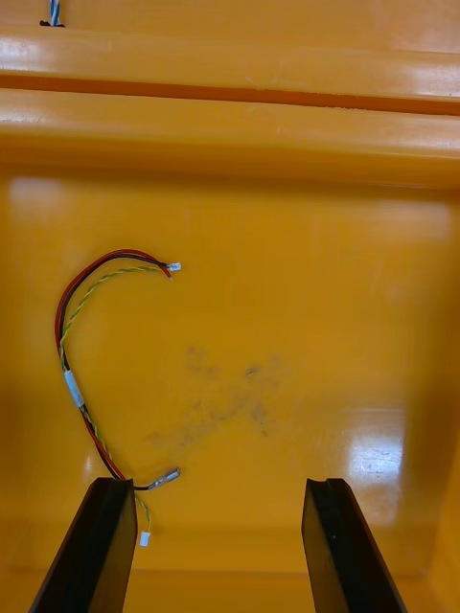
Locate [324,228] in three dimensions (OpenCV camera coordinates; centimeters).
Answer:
(5.5, -4.2, 20.4)

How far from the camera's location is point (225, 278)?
210 mm

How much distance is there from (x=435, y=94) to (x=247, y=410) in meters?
0.180

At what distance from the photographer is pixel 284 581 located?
260mm

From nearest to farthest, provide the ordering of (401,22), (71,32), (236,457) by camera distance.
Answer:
(71,32), (401,22), (236,457)

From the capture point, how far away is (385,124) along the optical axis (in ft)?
0.435

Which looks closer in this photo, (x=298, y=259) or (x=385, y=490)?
(x=298, y=259)

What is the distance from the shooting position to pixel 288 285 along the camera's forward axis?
212mm

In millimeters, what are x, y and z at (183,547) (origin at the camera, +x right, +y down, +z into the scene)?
(-26, 164, 255)

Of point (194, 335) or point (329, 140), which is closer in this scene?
point (329, 140)

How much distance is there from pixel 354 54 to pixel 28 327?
0.665 feet

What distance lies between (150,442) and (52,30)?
0.208 metres

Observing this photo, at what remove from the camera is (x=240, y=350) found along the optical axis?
0.723ft

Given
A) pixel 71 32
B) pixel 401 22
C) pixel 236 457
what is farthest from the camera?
pixel 236 457

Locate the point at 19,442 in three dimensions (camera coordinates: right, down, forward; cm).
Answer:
(-12.5, 8.4, 23.2)

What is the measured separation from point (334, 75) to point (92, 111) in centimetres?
8.4

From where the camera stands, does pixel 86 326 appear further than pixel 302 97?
Yes

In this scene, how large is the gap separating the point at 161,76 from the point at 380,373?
0.193 meters

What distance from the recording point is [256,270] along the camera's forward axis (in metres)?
0.209

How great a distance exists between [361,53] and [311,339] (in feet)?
0.461

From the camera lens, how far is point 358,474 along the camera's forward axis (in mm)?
244

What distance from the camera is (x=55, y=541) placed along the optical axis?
25.2cm

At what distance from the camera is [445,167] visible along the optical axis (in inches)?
5.89
